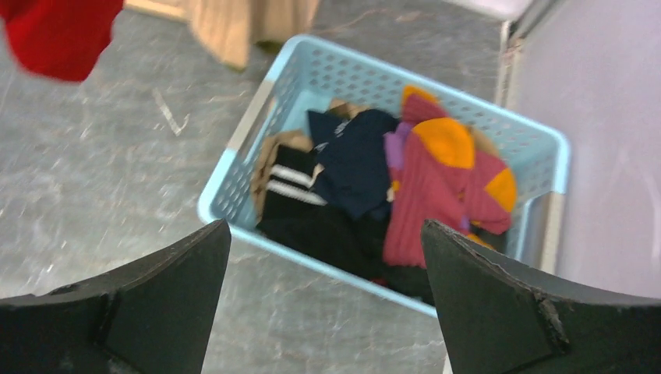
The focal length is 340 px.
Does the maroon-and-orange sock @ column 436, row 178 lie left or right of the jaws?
Right.
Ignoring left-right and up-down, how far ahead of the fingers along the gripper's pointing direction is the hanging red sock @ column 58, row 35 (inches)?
3.5 in.
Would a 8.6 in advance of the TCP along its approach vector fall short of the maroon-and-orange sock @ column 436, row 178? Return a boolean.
False
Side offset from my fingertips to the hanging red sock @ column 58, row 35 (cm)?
Left: 13.9 cm.
